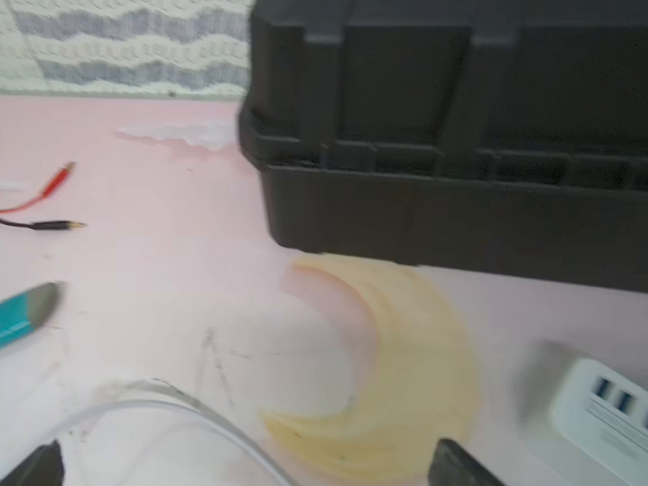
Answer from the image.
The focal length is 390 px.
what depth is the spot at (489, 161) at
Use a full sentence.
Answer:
The spot at (489, 161) sits 221 millimeters from the camera.
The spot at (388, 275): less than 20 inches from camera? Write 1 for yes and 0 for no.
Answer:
1
